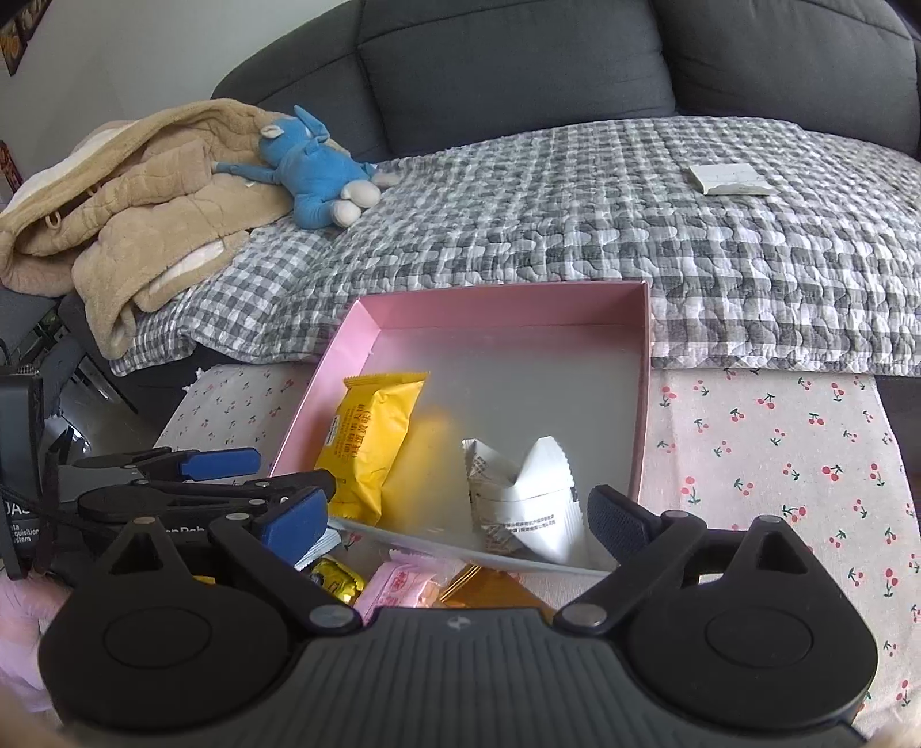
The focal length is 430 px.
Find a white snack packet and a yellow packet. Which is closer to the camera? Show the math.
White snack packet: pixel (529, 507), depth ≈ 21.1 cm
Yellow packet: pixel (369, 427), depth ≈ 29.1 cm
Compare the depths: 21.1 < 29.1
Closer: white snack packet
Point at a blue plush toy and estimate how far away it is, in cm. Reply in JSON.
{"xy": [331, 188], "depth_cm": 65.2}
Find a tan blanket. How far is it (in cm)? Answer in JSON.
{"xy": [139, 190], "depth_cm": 63.0}
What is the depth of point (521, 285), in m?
0.314
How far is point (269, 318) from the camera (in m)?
0.534
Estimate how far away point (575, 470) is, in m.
0.264
